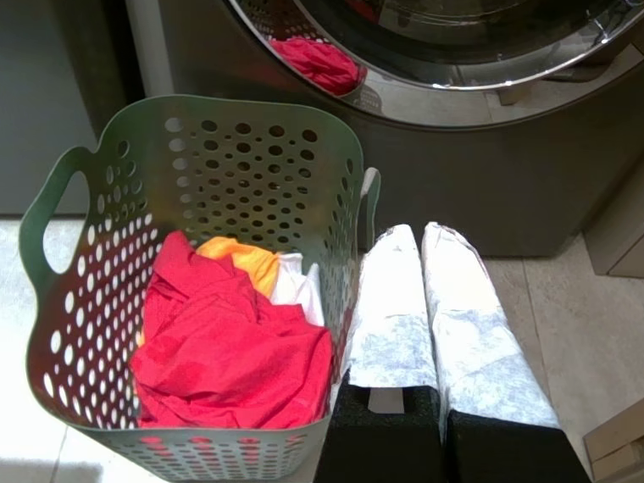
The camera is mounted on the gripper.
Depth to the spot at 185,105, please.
Somewhere near 658 mm.
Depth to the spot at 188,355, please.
Somewhere near 646 mm.
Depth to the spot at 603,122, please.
Somewhere near 671 mm.
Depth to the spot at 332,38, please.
Somewhere near 579 mm.
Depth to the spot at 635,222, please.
Somewhere near 832 mm.
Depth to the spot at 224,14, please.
Somewhere near 583 mm.
